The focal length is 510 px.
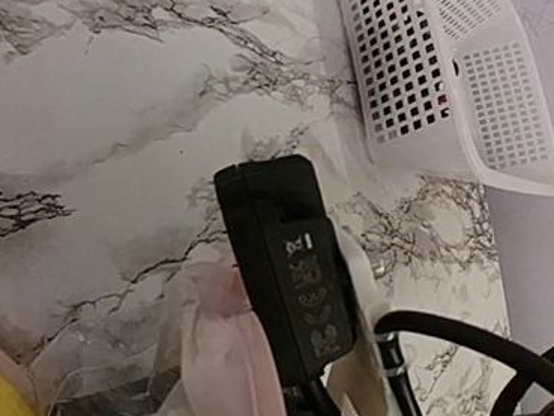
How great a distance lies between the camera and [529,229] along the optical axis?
63.3 centimetres

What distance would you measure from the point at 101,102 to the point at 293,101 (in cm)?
15.8

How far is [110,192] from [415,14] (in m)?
0.265

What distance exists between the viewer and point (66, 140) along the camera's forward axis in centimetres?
23.0

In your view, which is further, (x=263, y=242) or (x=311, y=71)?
(x=311, y=71)

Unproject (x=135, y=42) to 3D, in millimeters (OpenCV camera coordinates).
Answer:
(-81, -94, 271)

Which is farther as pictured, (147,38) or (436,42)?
(436,42)

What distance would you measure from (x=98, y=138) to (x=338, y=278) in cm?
17.5

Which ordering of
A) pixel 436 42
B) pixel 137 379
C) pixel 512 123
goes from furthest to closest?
pixel 512 123
pixel 436 42
pixel 137 379

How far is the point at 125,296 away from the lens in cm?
23.7

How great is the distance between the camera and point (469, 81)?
0.634m

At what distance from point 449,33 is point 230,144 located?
43.3 centimetres

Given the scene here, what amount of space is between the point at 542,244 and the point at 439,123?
1.248 ft

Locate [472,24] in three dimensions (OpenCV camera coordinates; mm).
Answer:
(253, -242, 600)

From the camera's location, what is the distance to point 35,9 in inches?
8.92

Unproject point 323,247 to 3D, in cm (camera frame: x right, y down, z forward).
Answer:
(1.0, 0.9, 11.0)

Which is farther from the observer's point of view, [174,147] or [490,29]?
[490,29]

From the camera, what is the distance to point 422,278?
455 millimetres

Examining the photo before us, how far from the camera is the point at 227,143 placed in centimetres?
30.9

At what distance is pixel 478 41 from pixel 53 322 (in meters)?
0.619

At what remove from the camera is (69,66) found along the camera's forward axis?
0.238m

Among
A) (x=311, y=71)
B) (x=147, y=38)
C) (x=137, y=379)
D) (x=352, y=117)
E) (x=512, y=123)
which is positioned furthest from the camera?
(x=512, y=123)

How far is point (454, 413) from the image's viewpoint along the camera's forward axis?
45.9 centimetres
